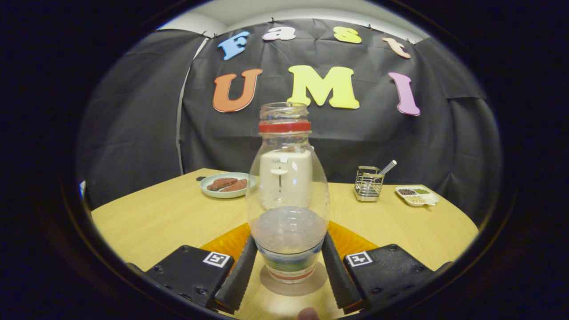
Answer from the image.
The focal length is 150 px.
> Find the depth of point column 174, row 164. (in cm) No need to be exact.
78 cm
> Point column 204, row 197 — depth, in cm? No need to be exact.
41 cm
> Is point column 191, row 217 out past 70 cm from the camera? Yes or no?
no
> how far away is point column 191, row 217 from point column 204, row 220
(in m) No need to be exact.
0.05 m
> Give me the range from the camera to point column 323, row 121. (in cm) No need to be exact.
61 cm
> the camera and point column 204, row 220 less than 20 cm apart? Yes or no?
no
